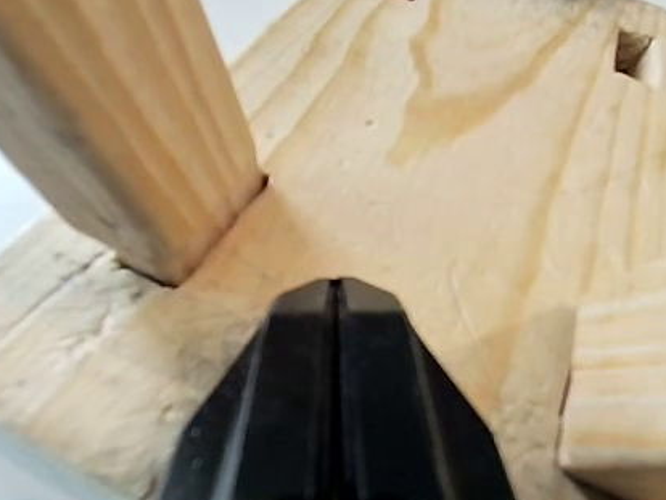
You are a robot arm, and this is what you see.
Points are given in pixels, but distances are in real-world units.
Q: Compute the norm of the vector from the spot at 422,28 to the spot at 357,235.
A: Estimated: 8.9cm.
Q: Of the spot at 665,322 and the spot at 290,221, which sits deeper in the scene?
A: The spot at 290,221 lies farther out.
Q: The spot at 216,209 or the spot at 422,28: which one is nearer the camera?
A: The spot at 216,209.
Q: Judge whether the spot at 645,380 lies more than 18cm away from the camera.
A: No
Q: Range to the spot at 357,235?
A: Maybe 11.3cm.
